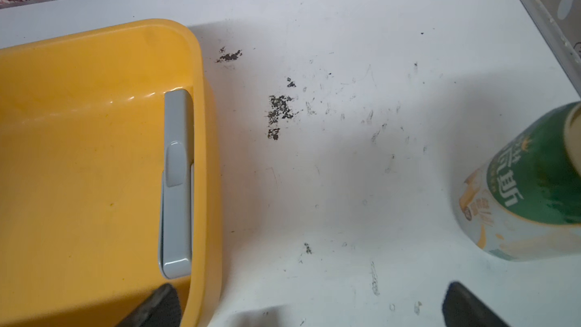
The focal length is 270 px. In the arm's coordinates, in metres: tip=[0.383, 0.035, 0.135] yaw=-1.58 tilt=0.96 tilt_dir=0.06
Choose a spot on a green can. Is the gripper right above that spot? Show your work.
Green can: at (567, 179)
Going straight down, the gripper lands at: (327, 297)
Error right in the picture ≈ 0.109 m
Error up in the picture ≈ 0.042 m
Picture right, in the arm's axes = (cos(yaw), sin(yaw)) = (cos(-1.58), sin(-1.58)) = (-0.009, -1.000)
Picture up, in the arm's axes = (-sin(yaw), cos(yaw)) = (1.000, -0.009)
Move = error right × picture right + error up × picture up = 0.109 × (-0.009, -1.000) + 0.042 × (1.000, -0.009) = (0.041, -0.109) m
Target = tip + move = (0.383, 0.035) + (0.041, -0.109) = (0.424, -0.074) m
Length of the move = √(0.041² + (-0.109)²) = 0.116 m
Lined up (within 0.02 m)? 0.116 ≥ 0.02, so no
